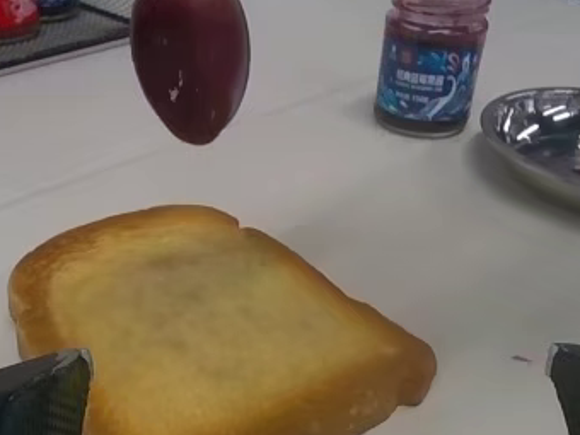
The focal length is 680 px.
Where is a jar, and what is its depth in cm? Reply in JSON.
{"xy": [435, 21], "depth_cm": 35.9}
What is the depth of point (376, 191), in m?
0.348
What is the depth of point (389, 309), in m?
0.272
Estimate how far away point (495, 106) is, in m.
0.385
